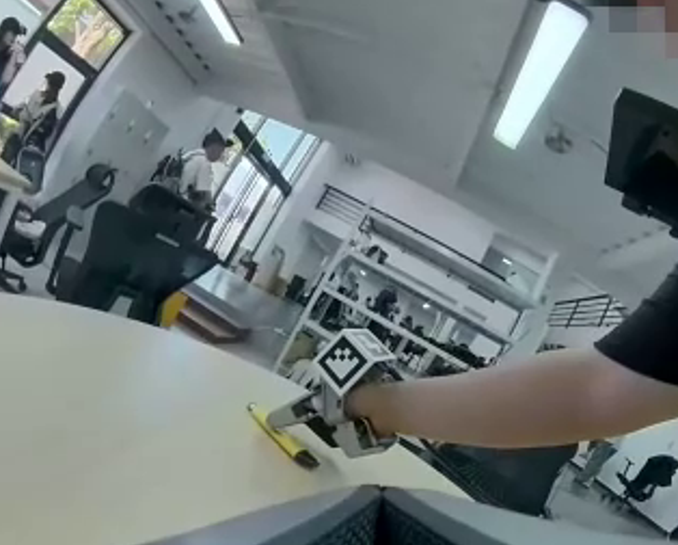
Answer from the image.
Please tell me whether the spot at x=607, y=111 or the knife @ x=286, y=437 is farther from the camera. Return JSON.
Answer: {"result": "spot at x=607, y=111"}
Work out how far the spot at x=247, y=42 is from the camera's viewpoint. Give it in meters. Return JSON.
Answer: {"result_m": 3.24}
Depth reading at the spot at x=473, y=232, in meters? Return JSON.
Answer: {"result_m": 5.19}
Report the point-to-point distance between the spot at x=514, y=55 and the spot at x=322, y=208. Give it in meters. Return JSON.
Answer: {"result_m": 3.86}
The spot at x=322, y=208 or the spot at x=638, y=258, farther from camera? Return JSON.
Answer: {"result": "spot at x=322, y=208"}
